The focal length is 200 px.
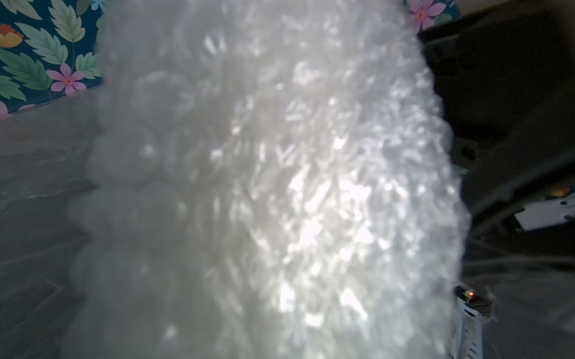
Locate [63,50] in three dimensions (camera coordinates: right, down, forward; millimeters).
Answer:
(-405, -230, 376)

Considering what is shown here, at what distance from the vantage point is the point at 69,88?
0.410 meters

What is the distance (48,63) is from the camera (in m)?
0.373

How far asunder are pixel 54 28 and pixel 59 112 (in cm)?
13.6

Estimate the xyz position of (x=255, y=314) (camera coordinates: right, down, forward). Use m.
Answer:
(-0.005, 0.028, 0.044)

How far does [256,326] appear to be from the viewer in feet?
0.143

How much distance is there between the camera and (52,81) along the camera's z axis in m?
0.390

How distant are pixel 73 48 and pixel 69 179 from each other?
0.254 m

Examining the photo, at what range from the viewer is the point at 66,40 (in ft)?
1.223

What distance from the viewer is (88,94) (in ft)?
1.350

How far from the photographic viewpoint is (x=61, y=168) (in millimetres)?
319

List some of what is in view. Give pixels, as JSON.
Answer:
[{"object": "bubble wrap", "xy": [280, 186]}]

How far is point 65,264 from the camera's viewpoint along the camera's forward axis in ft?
0.830

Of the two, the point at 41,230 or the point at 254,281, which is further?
the point at 41,230
